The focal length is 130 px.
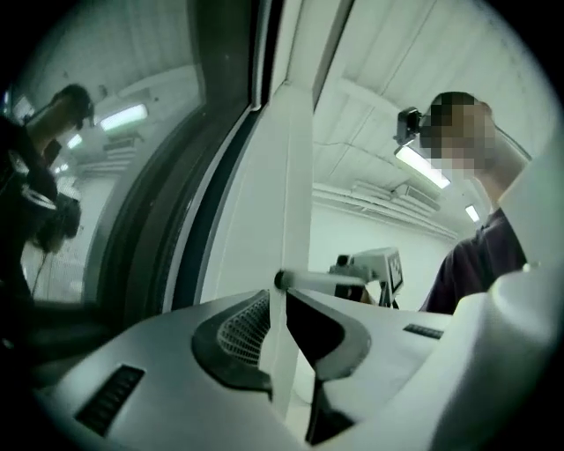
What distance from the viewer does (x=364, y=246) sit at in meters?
2.05

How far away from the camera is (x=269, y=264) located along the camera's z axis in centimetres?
29.0

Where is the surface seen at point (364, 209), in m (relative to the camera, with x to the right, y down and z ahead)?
(1.470, -0.289, 2.125)

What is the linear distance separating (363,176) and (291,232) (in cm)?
213.4

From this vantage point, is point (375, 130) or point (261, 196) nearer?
point (261, 196)

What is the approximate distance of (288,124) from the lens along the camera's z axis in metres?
0.49

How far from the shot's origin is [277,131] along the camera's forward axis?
46.7 cm

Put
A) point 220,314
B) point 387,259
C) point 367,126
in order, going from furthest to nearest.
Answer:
point 367,126 > point 387,259 > point 220,314

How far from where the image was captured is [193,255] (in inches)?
9.51

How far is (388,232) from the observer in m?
2.16

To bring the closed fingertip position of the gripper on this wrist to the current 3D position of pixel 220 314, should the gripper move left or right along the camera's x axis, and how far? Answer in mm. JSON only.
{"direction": "left", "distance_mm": 42}

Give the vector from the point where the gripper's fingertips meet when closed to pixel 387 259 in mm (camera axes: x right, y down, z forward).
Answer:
(149, -3, 54)

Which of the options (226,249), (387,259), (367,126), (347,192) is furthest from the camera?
(347,192)

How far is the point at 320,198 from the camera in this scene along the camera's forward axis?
2.05 m

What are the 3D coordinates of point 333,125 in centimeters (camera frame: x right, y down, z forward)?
(60.6, -116.5, 127.3)

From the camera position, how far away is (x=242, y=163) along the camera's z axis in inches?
15.11

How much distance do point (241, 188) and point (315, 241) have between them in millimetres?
1817

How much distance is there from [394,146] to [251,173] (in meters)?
1.99

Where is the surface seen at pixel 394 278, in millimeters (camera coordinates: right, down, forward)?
(187, 89, 173)

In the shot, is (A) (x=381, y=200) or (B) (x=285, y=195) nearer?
(B) (x=285, y=195)

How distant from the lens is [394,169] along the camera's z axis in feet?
5.11

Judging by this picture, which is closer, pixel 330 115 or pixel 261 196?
pixel 261 196

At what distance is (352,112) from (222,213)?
168.8 cm

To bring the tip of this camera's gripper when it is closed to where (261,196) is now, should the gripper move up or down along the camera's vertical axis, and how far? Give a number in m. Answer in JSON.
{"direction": "up", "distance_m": 0.130}

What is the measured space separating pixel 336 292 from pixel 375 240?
2.58 m

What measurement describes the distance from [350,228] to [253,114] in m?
2.19

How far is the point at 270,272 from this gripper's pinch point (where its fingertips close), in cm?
18.4
